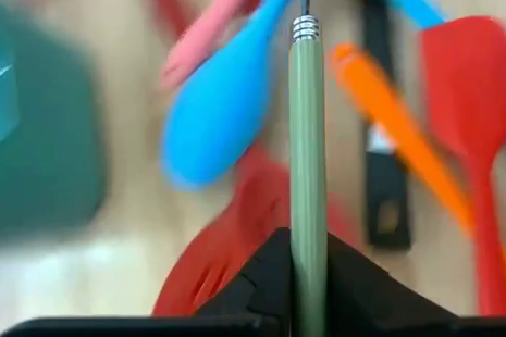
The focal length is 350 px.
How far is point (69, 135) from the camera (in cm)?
22.9
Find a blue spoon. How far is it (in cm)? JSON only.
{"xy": [214, 124], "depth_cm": 19.7}
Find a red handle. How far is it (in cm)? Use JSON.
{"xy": [490, 267], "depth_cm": 17.0}
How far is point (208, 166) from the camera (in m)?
0.202
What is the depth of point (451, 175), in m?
0.188
